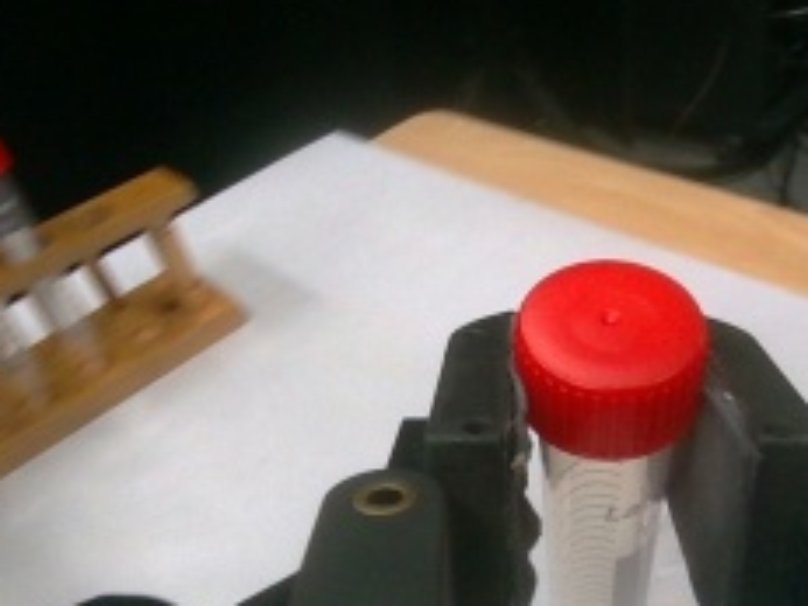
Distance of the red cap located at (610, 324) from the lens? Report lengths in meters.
Approximately 0.072 m.
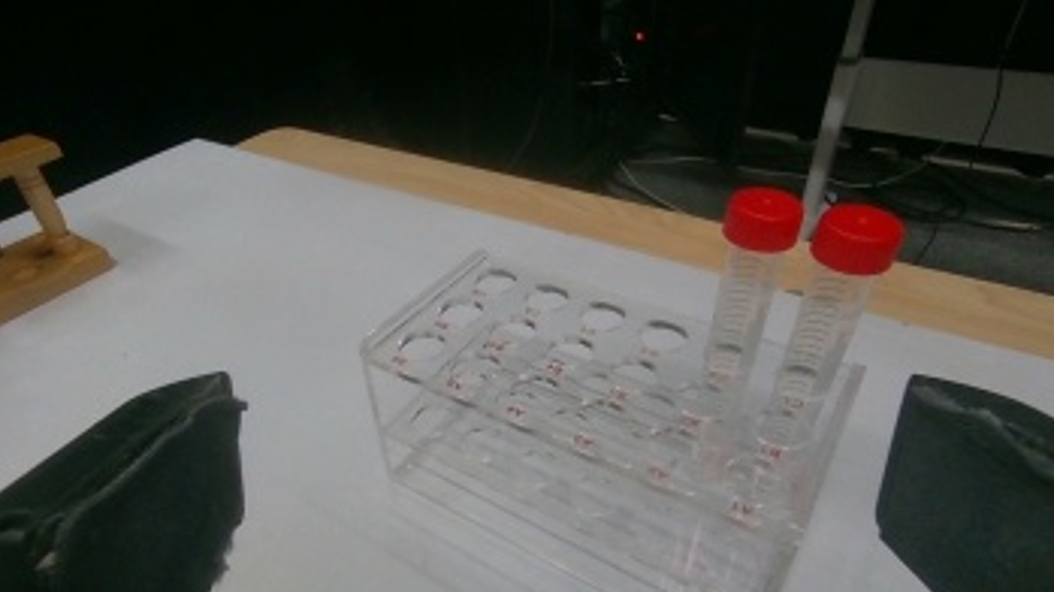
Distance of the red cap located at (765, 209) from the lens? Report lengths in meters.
Approximately 0.184 m.
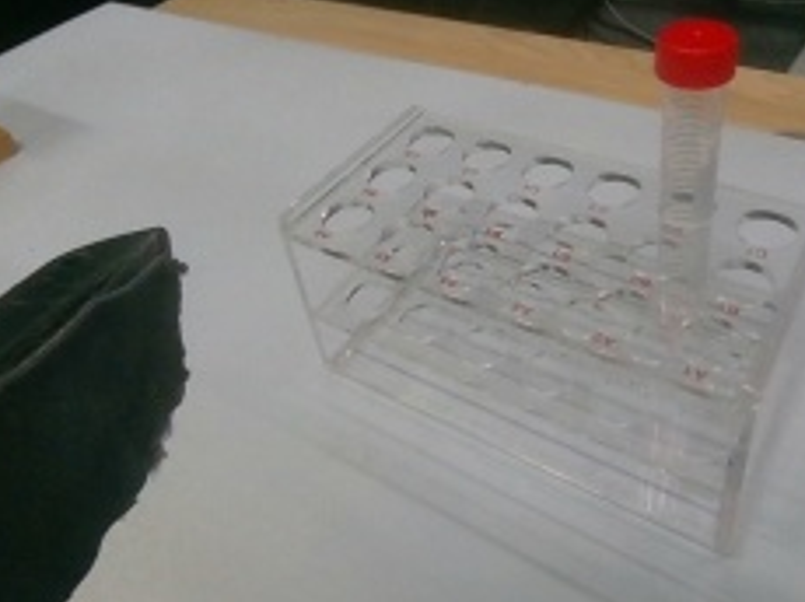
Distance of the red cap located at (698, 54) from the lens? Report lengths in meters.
Approximately 0.192 m.
